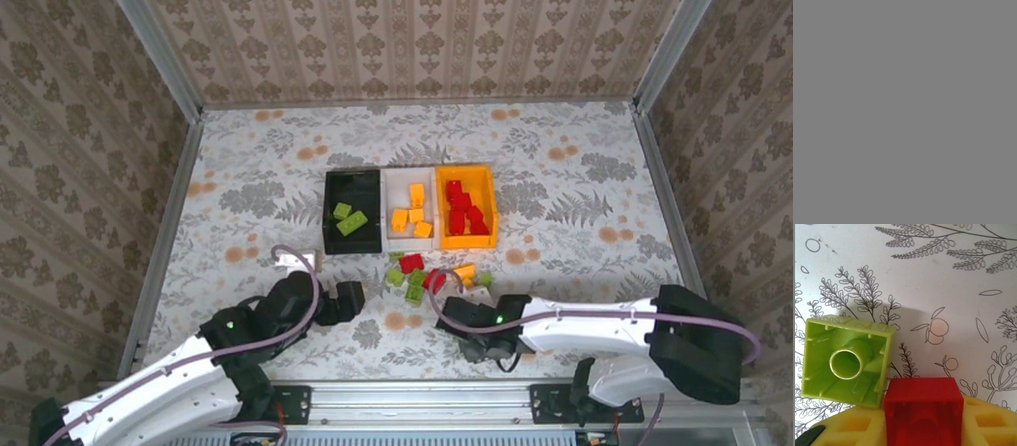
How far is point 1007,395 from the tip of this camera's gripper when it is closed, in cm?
4.6

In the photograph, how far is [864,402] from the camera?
81mm

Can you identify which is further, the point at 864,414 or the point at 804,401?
the point at 804,401

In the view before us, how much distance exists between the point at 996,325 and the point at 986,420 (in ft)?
0.145

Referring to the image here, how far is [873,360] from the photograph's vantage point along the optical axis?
0.304ft

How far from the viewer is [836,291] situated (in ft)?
0.290

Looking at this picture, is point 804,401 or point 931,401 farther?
point 804,401

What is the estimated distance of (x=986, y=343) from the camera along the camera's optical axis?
88 mm

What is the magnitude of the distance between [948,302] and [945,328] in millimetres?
13

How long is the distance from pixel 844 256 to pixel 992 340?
8.2cm

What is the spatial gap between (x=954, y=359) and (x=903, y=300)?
0.039 m

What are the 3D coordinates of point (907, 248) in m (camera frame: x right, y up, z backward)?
(0.001, 0.039, -0.082)

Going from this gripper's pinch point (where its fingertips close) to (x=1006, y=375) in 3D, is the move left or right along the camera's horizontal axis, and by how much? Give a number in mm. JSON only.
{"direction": "right", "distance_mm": 44}

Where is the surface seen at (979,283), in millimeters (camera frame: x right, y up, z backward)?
(35, 25, -83)

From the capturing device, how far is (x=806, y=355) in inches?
2.96

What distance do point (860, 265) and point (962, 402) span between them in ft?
0.246

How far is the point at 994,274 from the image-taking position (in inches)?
3.22

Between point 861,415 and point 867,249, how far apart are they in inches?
2.83

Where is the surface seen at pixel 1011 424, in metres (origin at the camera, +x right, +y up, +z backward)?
(0.037, -0.031, -0.060)

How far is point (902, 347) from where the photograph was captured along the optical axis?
9.2cm

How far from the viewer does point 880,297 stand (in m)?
0.087

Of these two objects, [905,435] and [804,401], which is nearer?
[905,435]

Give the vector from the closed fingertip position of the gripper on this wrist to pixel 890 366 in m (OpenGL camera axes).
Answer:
(-0.017, 0.019, -0.001)

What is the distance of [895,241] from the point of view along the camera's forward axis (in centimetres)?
8.2
